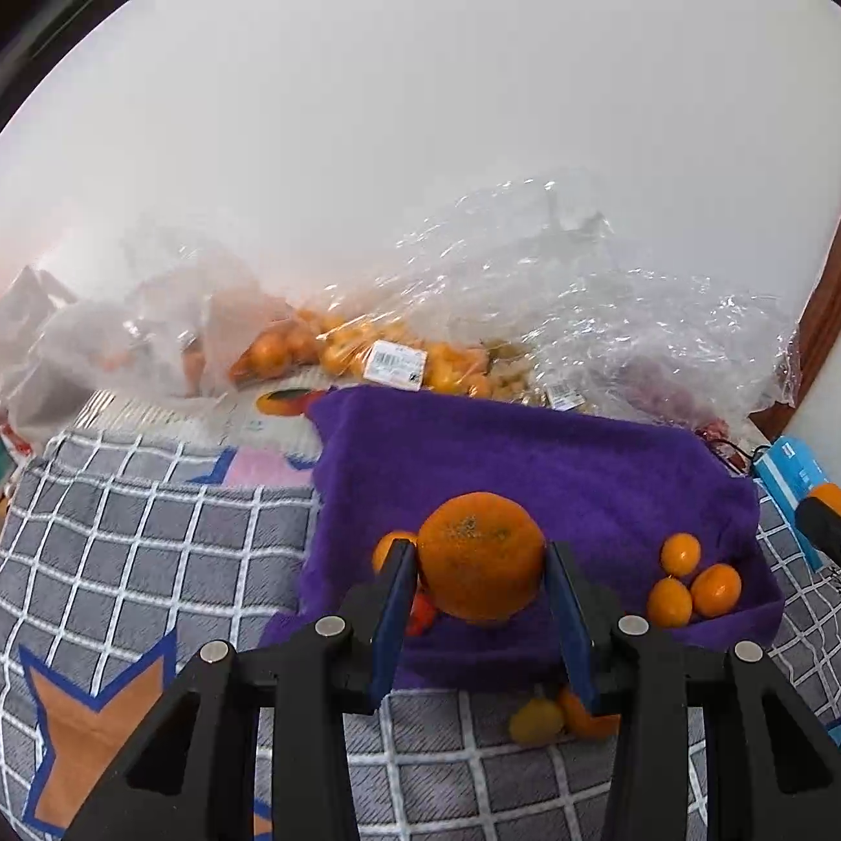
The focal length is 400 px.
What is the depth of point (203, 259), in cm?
19.7
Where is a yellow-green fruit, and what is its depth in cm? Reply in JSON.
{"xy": [538, 722], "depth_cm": 15.7}
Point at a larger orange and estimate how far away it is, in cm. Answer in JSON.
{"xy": [480, 547], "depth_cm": 11.2}
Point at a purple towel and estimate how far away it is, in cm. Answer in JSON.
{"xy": [610, 489], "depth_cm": 32.1}
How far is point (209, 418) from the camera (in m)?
0.27
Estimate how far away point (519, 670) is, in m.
0.17
